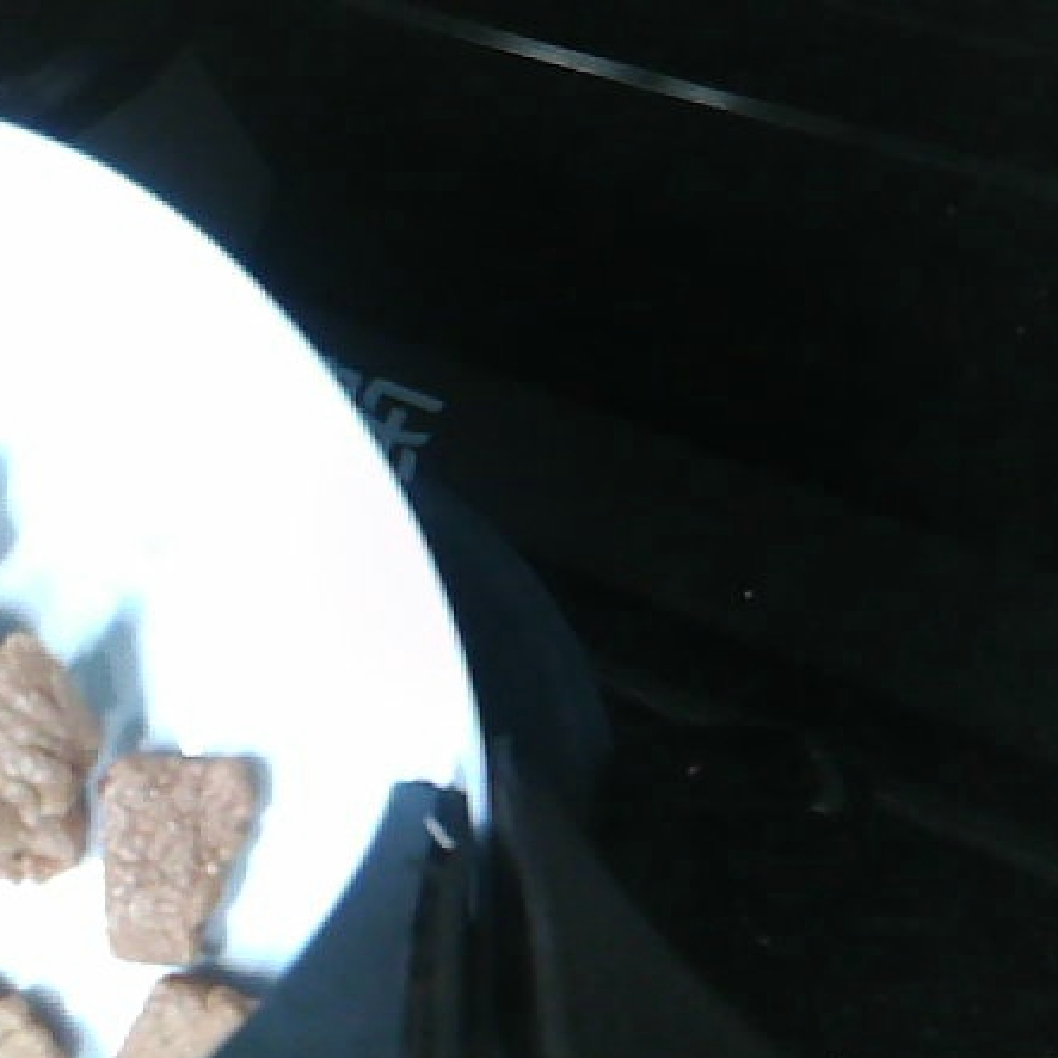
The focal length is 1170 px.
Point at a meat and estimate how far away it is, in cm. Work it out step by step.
Position in the image: (177, 810)
Opposite edges: (180, 758), (180, 963)
Size in pixels = 963 − 758 = 205 px
Physical size ≈ 2.5 cm
Depth = focal length × physical size / size in pixels = 1170 × 2.5 / 205 = 14.3 cm
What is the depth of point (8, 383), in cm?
16.1
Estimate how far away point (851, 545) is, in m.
0.18
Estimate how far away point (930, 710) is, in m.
0.17
